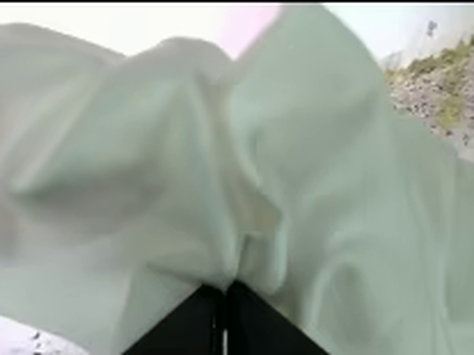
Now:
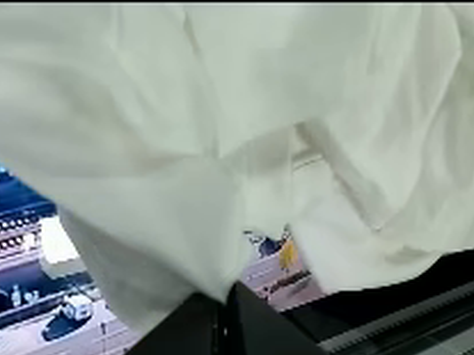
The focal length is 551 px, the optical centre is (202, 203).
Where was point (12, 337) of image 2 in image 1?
out of view
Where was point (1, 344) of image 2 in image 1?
out of view
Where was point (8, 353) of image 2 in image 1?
out of view
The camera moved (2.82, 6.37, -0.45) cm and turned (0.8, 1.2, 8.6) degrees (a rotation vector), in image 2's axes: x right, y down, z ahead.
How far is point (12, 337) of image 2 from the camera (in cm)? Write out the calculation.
In image 1: out of view, so can't triangulate
Depth ≈ 23.8 cm
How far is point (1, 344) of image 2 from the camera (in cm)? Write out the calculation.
In image 1: out of view, so can't triangulate
Depth ≈ 23.5 cm
